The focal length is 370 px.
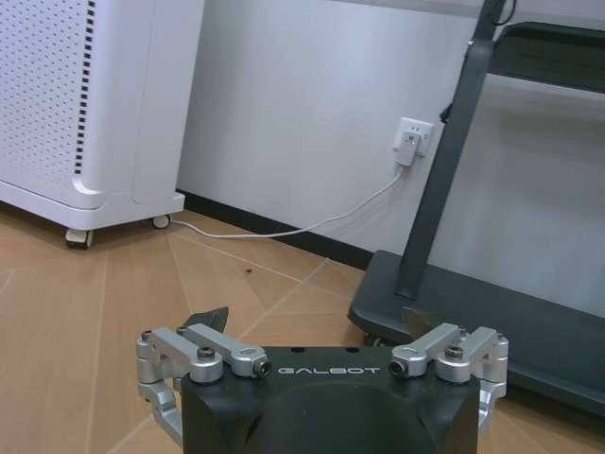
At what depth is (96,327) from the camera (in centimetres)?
54.7

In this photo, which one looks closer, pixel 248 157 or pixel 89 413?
pixel 89 413

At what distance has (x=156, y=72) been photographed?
2.544ft

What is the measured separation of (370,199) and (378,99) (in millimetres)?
266

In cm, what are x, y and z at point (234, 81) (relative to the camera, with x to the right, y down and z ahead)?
(-18.9, -44.7, 111.8)

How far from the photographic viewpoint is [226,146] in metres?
1.16

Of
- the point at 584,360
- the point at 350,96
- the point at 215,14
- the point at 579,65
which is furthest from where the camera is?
the point at 215,14

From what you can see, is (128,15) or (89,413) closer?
(89,413)

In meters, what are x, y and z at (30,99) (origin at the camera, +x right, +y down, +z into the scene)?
(-0.511, -0.248, 0.703)

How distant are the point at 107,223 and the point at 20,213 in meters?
0.29

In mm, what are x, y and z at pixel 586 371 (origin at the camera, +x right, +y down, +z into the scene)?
(458, 225, 579)

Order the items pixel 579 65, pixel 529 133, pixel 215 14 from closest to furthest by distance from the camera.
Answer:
pixel 579 65, pixel 529 133, pixel 215 14

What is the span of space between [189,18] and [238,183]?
0.48 m

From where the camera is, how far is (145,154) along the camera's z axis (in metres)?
0.82

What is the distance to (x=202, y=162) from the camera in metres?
1.20

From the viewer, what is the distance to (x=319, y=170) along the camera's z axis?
1.07 m

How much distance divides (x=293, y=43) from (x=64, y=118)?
2.086ft

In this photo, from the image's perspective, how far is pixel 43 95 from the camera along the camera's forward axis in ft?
2.27

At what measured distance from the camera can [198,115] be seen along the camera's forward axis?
46.46 inches

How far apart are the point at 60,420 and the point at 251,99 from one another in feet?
3.08

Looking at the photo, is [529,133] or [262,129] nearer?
[529,133]

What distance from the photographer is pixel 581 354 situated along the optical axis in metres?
0.64

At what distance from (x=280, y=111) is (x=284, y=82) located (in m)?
0.08
